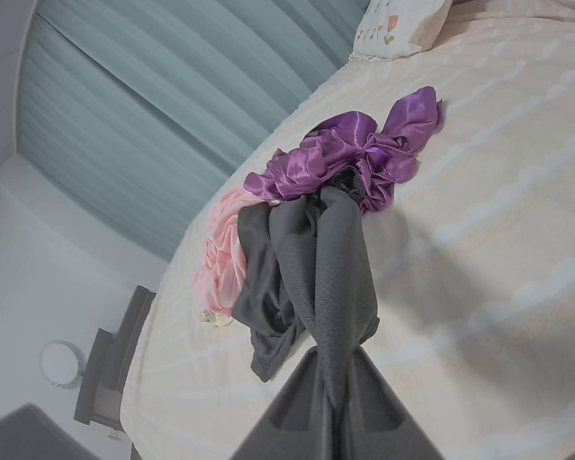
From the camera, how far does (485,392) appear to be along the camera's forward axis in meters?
0.074

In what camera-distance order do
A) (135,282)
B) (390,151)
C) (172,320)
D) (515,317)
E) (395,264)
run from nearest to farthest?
(515,317), (395,264), (390,151), (172,320), (135,282)

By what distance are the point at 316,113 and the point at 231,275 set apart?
598 millimetres

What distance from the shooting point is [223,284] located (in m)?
0.307

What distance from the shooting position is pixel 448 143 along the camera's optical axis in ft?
0.630

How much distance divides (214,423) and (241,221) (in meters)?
0.295

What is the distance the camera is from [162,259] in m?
2.762

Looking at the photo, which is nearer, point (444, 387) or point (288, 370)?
point (444, 387)

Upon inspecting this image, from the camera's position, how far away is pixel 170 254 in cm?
267.5

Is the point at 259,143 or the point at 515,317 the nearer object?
the point at 515,317

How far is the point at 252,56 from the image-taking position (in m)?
1.154

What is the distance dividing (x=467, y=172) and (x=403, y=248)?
97 mm

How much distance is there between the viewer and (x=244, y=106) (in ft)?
4.557

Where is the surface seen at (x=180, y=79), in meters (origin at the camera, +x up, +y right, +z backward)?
(0.999, -0.756, -1.274)

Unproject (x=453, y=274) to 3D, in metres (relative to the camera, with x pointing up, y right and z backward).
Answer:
(-0.033, 0.120, -0.130)

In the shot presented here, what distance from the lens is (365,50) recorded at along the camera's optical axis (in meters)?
0.613

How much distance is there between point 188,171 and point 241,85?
0.858 m

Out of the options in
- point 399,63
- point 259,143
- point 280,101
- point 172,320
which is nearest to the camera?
point 399,63

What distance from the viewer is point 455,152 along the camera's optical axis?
0.178m

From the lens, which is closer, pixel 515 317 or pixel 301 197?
pixel 515 317

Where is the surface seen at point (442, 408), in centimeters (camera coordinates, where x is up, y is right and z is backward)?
(-11.1, 8.9, -8.9)

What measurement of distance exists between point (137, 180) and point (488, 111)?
242.1 cm

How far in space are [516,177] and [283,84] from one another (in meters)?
1.460
